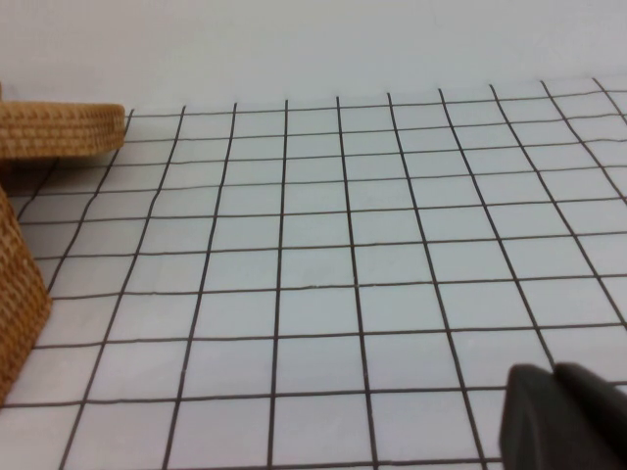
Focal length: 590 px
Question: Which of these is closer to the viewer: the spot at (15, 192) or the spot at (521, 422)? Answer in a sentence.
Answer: That's the spot at (521, 422).

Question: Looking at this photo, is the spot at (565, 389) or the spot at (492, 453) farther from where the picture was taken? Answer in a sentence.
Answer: That's the spot at (492, 453).

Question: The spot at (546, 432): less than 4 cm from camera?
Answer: Nope

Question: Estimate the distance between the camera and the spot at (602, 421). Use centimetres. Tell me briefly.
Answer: Roughly 9.3 cm from the viewpoint.

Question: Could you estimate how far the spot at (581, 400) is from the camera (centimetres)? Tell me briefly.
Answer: Estimated at 9.9 cm.

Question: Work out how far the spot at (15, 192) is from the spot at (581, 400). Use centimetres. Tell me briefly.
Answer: approx 48.7 cm

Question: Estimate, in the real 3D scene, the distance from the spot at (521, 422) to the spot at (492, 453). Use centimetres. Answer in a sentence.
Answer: It comes to 22.1 cm.

